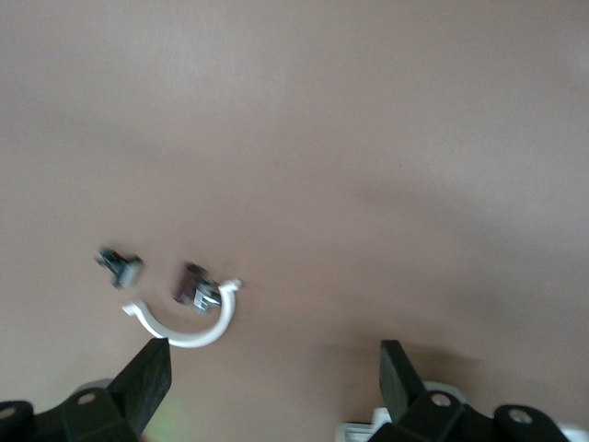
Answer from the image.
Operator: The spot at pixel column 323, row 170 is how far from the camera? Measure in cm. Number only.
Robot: 52.3
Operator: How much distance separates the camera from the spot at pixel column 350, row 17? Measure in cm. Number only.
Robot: 46.6
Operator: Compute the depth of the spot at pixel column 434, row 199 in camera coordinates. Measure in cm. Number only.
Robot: 52.2
